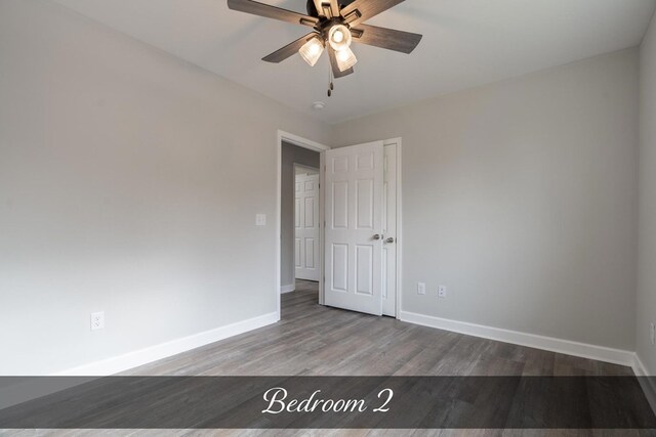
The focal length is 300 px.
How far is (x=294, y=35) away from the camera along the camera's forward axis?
2.25 m

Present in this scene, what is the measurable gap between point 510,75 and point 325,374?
10.0 ft

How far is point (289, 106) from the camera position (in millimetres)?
3572

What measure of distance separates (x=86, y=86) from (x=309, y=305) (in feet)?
10.5

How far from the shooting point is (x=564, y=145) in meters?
2.59

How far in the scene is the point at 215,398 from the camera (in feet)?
6.10

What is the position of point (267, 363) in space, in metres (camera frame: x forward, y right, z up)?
(2.33, -0.47, -1.13)

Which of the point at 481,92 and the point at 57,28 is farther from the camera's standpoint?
the point at 481,92

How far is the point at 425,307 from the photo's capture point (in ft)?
10.9

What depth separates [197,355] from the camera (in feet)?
8.14

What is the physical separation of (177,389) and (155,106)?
212cm

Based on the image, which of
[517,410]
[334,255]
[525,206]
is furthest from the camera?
[334,255]

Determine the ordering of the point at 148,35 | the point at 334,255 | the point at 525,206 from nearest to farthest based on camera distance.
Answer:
1. the point at 148,35
2. the point at 525,206
3. the point at 334,255

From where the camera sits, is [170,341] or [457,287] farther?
[457,287]

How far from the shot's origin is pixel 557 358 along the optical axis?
246 centimetres

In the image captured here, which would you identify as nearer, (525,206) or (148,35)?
(148,35)

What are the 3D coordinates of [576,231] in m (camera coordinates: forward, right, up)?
(2.52, 2.09, -0.11)

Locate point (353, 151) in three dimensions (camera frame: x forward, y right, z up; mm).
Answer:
(3822, 320, 849)

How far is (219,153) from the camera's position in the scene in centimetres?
288

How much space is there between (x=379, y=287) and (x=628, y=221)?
226 cm

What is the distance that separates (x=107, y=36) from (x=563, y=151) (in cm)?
372

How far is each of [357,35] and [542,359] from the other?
9.22ft

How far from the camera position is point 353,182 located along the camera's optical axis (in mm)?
3811
